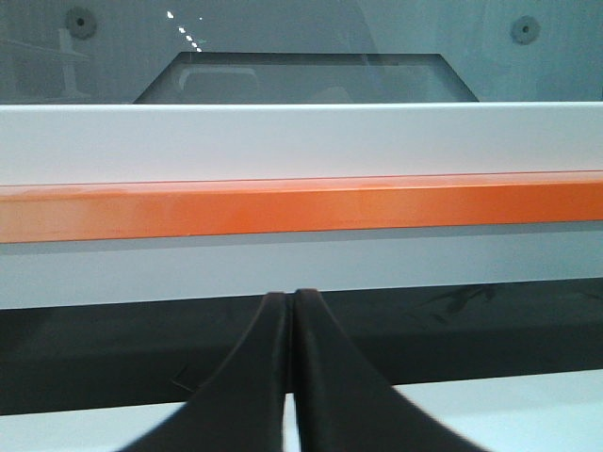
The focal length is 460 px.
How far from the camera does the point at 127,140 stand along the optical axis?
0.220m

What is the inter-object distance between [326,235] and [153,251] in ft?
0.284

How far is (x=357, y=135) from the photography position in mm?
231

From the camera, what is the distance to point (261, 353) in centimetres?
8.5

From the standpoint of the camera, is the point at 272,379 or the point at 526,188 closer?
the point at 272,379

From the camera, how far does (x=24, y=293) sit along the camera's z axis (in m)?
0.230

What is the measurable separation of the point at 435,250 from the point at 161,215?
5.47 inches

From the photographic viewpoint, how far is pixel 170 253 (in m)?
0.232

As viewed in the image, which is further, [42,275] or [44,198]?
[42,275]

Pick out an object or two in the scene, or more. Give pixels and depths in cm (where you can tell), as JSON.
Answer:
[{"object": "pale ledge", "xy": [528, 414], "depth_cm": 24.5}, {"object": "glass pane", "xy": [301, 48]}, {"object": "orange bar", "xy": [301, 208], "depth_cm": 21.5}]

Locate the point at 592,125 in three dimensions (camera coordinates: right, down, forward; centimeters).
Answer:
(15.8, -4.1, 24.5)

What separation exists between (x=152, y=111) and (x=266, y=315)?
0.147 metres

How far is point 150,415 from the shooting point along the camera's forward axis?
248 millimetres

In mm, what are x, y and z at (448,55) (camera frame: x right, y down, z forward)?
(323, -305, 958)

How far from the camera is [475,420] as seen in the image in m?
0.242

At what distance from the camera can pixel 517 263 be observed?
0.252 metres

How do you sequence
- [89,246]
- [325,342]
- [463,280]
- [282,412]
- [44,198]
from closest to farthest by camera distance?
1. [282,412]
2. [325,342]
3. [44,198]
4. [89,246]
5. [463,280]

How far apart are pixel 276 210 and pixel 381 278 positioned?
75 millimetres
